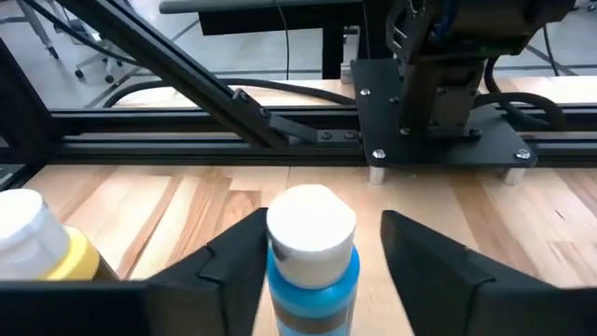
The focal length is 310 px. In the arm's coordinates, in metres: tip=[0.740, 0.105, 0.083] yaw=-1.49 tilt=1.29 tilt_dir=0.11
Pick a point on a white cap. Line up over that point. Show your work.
White cap: at (312, 252)
Going straight down, the gripper lands at: (329, 221)
Offset right in the picture ≈ -0.006 m
Offset up in the picture ≈ -0.024 m
Picture right, in the arm's axes = (cos(yaw), sin(yaw)) = (cos(-1.49), sin(-1.49)) = (0.081, -0.997)
Picture up, in the arm's axes = (-sin(yaw), cos(yaw)) = (0.997, 0.081)
Move = offset right * picture right + offset up * picture up = -0.006 * (0.081, -0.997) + (-0.024) * (0.997, 0.081) = (-0.024, 0.004) m
New position = tip + move = (0.740, 0.105) + (-0.024, 0.004) = (0.716, 0.109) m
Distance to move = sqrt((-0.024)^2 + 0.004^2) = 0.024 m
Lined up before moving (within 0.02 m)? 0.024 >= 0.02, so no
